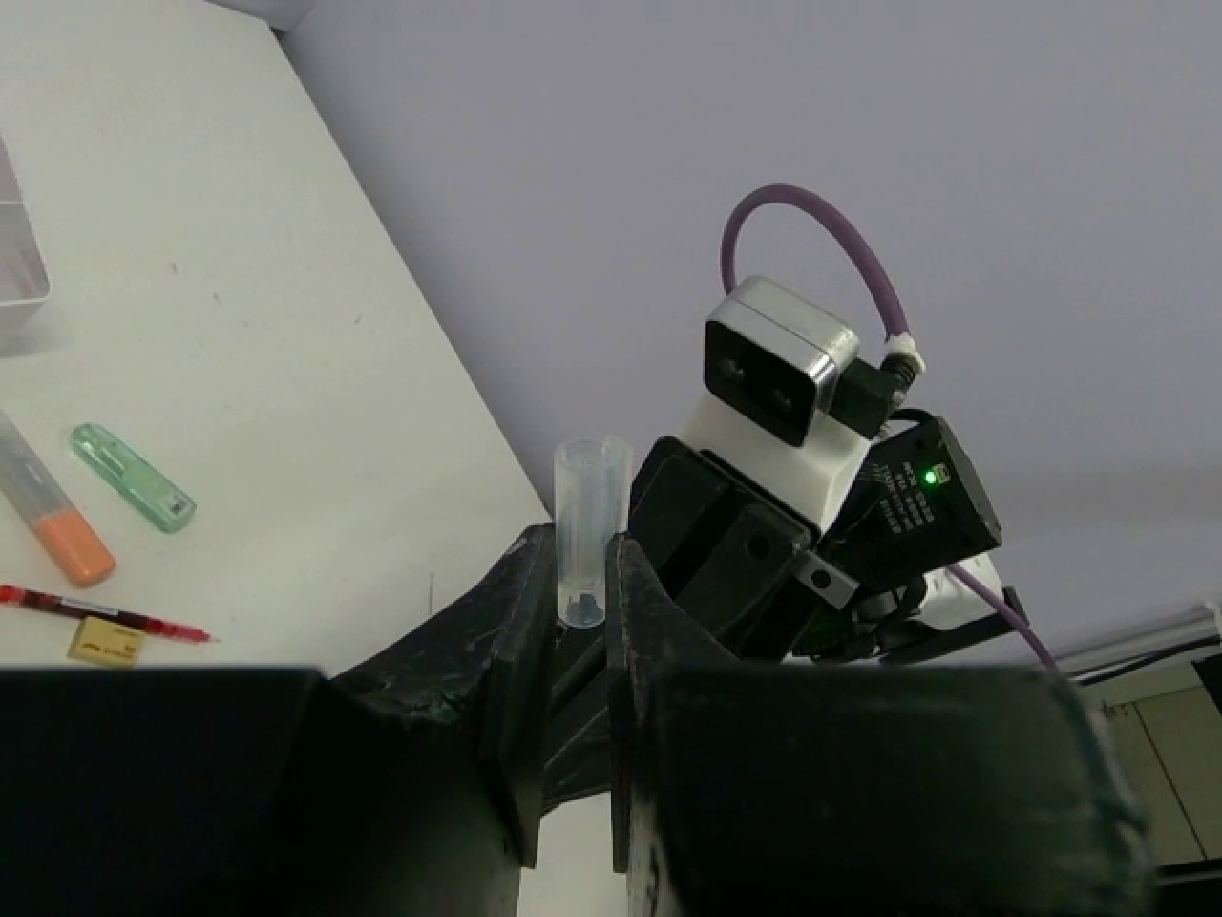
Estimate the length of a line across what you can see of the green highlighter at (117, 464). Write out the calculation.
True size ~ 8.6 cm
Edge pixels: (75, 428), (185, 522)
Apparent size = sqrt((185 - 75)**2 + (522 - 428)**2) = 145 px
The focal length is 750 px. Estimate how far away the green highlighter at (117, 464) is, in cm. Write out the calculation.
Distance from the camera = focal length * true size / apparent size = 750 * 8.6 / 145 = 44.5 cm
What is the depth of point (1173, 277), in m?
0.617
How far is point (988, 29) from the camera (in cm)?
61.7
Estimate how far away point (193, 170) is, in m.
0.640
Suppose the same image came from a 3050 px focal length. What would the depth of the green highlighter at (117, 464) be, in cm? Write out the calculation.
Distance from the camera = focal length * true size / apparent size = 3050 * 8.6 / 145 = 180.9 cm
